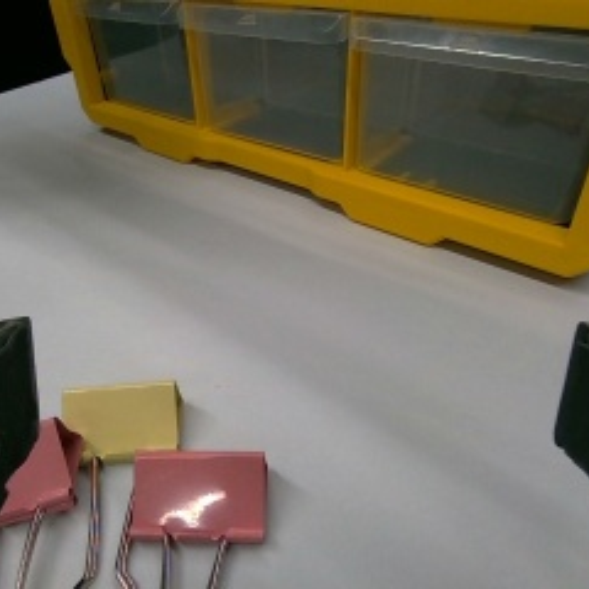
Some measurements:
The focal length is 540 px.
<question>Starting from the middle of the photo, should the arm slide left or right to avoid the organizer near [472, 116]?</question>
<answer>left</answer>
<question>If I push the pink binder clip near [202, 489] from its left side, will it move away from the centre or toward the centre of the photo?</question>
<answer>toward the centre</answer>
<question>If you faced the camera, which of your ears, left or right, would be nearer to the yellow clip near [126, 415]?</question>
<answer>right</answer>
